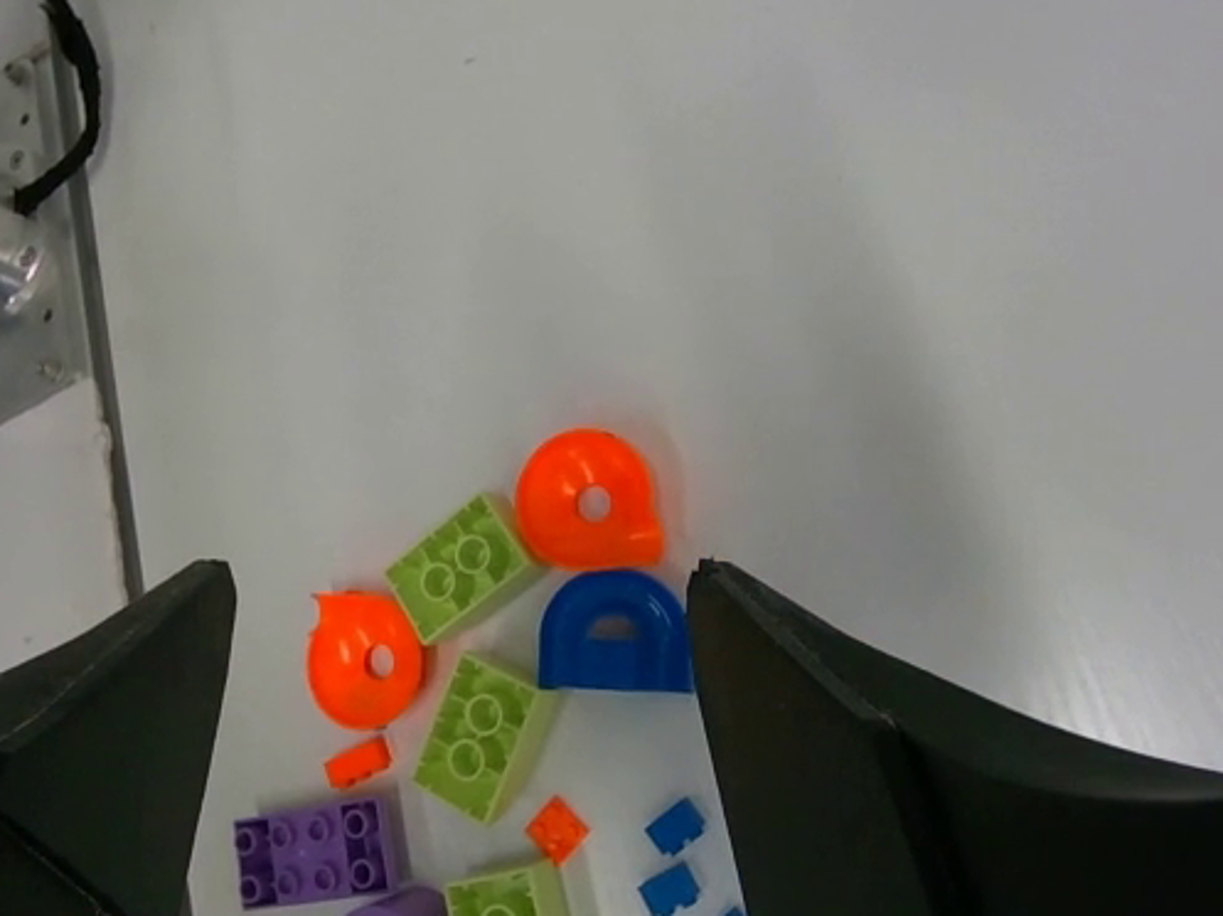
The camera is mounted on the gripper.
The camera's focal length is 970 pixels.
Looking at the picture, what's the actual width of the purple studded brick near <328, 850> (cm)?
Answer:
3.0 centimeters.
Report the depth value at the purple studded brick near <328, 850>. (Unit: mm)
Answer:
335 millimeters.
